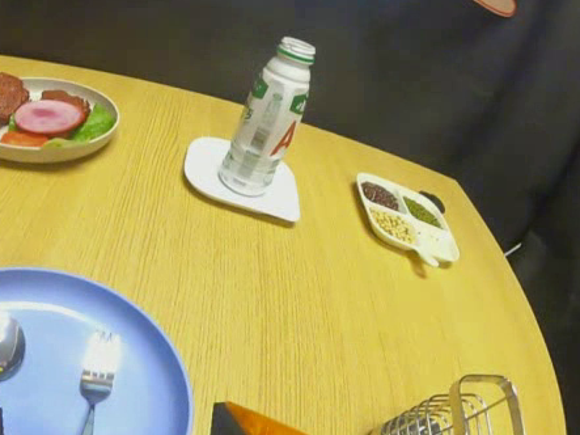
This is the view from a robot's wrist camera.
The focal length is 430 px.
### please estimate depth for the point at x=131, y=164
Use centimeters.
approx. 46.7 cm

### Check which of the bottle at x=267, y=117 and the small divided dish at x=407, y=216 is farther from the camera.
the small divided dish

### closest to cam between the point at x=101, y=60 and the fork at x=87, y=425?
the fork at x=87, y=425

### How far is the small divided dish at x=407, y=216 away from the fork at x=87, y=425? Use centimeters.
approx. 49.5 cm

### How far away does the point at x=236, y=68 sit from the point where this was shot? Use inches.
approx. 26.7 in

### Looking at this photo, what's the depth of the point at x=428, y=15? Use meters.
approx. 0.625 m

